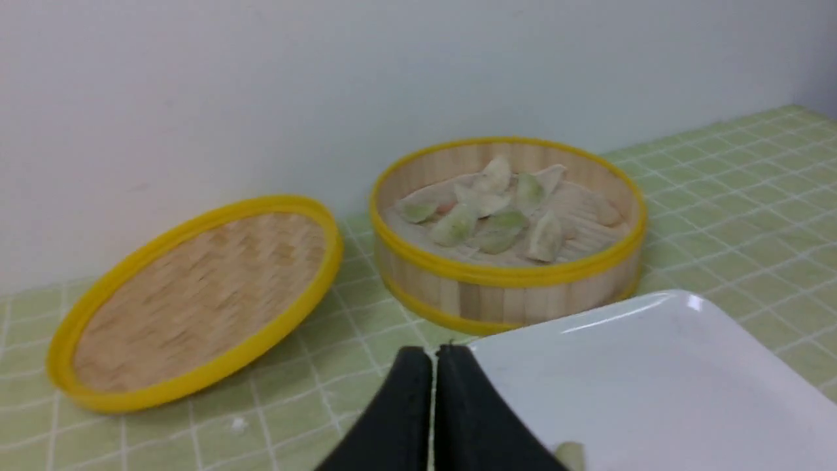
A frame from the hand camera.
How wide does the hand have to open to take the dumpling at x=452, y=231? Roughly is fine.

3 cm

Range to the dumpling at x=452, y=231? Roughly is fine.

56 cm

